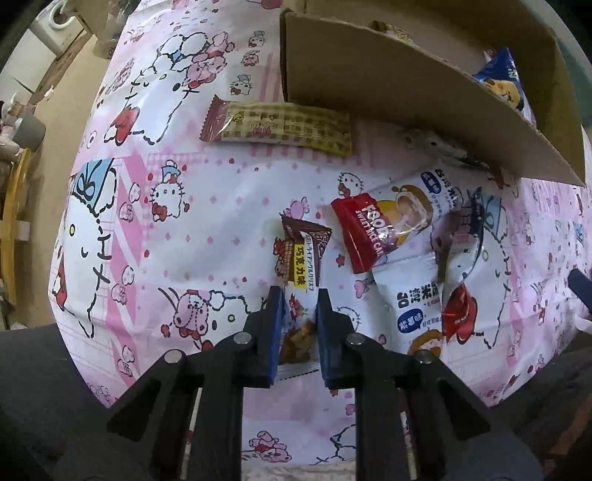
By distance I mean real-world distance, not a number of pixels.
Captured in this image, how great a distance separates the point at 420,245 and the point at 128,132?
0.225 metres

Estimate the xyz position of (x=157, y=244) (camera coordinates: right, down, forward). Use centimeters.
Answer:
(-8.7, 0.5, 12.3)

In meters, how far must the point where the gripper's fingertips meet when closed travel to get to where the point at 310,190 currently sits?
0.063

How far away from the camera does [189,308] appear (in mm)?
120

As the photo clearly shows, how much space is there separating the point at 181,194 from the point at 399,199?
13.2 centimetres

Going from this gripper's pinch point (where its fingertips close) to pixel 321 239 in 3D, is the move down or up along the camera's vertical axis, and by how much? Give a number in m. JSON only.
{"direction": "up", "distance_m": 0.034}

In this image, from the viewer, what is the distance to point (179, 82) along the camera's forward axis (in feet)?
0.435

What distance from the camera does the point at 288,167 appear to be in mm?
133

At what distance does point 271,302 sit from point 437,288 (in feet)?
0.325

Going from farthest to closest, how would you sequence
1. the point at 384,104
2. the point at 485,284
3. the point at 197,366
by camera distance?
the point at 485,284 → the point at 384,104 → the point at 197,366

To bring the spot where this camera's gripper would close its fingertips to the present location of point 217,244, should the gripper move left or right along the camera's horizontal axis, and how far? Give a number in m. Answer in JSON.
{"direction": "left", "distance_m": 0.046}

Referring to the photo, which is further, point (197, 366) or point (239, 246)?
point (239, 246)

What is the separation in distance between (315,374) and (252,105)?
16.9 centimetres

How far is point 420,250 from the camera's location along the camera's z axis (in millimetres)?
138

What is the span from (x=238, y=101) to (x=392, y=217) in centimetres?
12.1

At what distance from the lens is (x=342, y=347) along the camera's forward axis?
2.84 inches

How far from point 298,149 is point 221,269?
3.37 inches

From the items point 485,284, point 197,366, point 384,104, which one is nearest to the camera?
point 197,366

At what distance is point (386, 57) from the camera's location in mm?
65

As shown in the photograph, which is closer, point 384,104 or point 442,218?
point 384,104

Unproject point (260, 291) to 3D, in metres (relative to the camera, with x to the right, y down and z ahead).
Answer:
(-0.021, 0.030, 0.124)

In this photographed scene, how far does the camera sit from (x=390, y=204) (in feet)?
0.409

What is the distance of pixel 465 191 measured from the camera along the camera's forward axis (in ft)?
0.485

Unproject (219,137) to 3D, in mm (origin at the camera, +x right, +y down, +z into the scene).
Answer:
(-47, -60, 122)

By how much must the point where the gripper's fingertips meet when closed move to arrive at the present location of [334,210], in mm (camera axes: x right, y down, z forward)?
(22, -50, 0)

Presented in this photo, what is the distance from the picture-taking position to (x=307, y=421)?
0.371ft

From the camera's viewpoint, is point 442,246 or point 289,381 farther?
point 442,246
